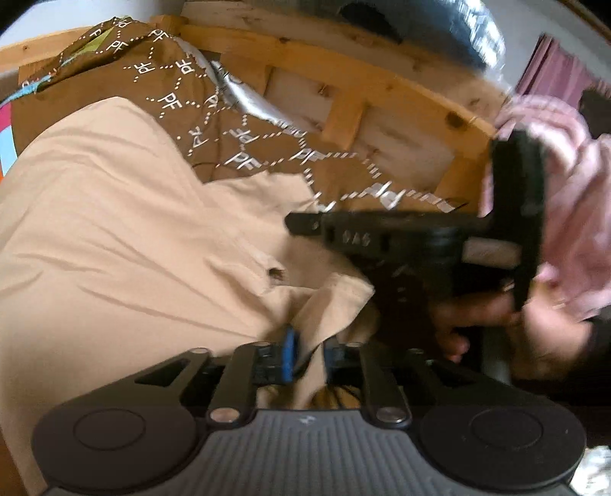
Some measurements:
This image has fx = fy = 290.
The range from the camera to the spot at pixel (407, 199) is 0.259 meters.
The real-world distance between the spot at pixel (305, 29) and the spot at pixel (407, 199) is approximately 0.343 meters.
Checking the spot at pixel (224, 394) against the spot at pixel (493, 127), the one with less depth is the spot at pixel (224, 394).
